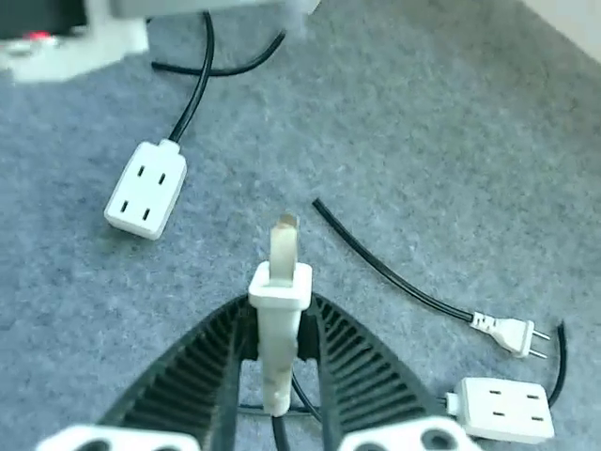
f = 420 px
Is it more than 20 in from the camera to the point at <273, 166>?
no
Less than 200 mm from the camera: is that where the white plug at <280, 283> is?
yes
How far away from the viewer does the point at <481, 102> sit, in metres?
0.333 m
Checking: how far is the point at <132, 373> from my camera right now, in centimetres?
22.3 cm
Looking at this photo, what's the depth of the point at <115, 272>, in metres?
0.236 m
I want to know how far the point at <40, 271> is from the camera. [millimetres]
228 mm
